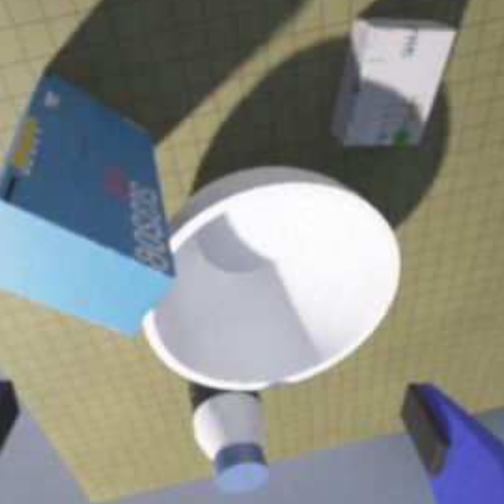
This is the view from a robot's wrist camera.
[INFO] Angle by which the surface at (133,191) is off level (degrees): 90
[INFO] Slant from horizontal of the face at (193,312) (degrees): 61
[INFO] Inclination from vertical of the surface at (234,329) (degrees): 28
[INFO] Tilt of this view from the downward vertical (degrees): 37
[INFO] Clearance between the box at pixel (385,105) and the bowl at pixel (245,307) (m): 0.022
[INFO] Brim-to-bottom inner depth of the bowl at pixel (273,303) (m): 0.065
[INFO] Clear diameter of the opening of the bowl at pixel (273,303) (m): 0.120
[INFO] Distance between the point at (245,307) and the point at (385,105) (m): 0.136
